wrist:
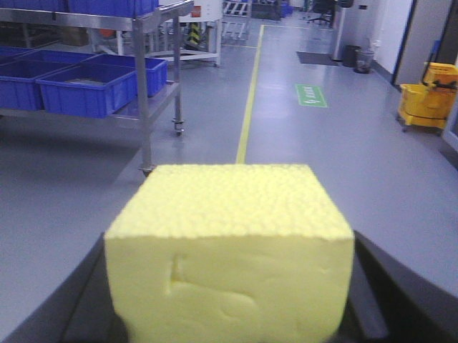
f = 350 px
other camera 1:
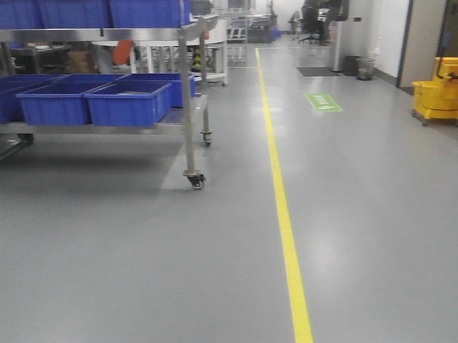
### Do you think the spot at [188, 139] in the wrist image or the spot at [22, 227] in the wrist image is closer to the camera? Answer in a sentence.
The spot at [22, 227] in the wrist image is nearer the lens.

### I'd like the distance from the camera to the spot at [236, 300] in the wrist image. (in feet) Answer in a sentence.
I'd say 0.3 ft.

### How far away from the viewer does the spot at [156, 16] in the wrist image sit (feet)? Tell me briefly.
5.6 ft from the camera.

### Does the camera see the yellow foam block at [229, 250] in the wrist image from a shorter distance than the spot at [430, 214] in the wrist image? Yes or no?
Yes.

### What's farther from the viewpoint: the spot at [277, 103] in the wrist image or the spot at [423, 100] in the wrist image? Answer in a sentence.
It would be the spot at [277, 103] in the wrist image.

